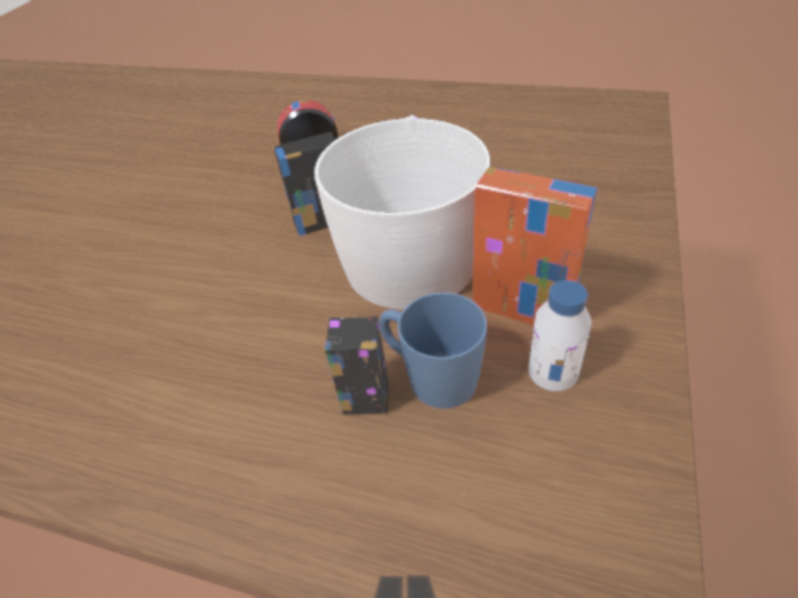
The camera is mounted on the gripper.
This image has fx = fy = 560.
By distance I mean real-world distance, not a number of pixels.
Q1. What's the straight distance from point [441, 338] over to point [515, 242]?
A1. 115mm

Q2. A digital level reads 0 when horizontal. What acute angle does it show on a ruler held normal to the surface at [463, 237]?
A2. 4°

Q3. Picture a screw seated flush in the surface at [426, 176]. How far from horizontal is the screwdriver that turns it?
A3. 5°

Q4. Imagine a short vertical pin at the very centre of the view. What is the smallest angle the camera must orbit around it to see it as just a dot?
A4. 45°

